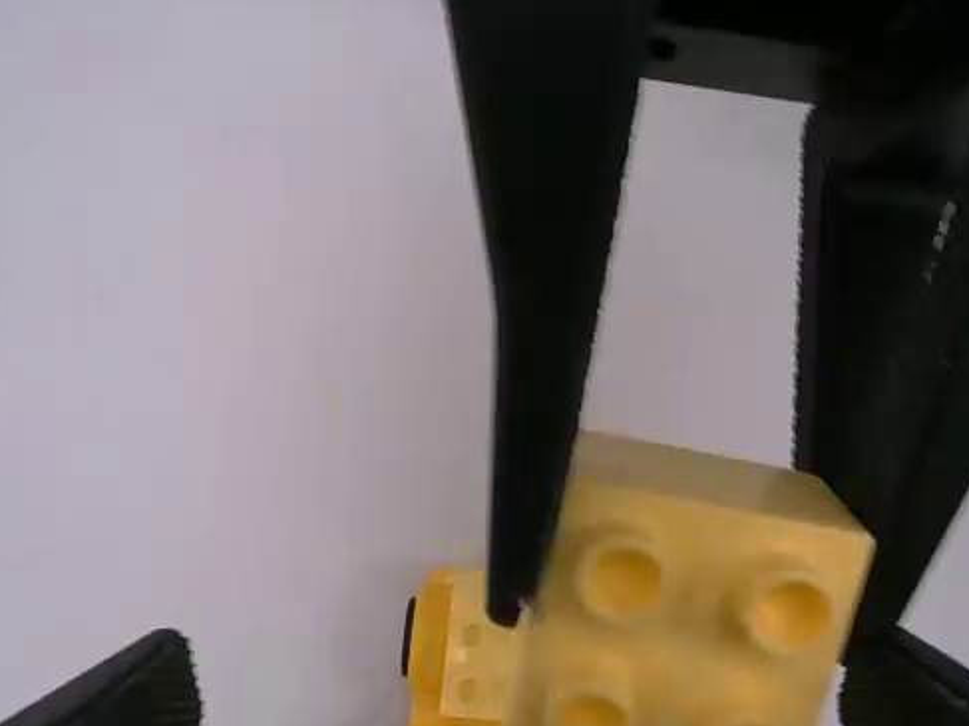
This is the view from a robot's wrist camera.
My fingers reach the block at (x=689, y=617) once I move 16 millimeters to the right, 19 millimeters up and 12 millimeters back.
